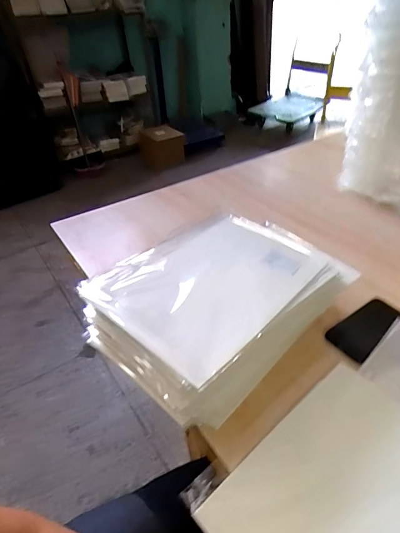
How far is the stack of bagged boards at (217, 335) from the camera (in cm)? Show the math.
Edges: (289, 231), (142, 389)
Real size ~ 34.2 cm
Size in the image = sqrt((289 - 142)**2 + (389 - 231)**2) = 216 px
Focal length ~ 370 px
Distance from the camera = focal length * real size / size in the image = 370 * 34.2 / 216 = 58.6 cm
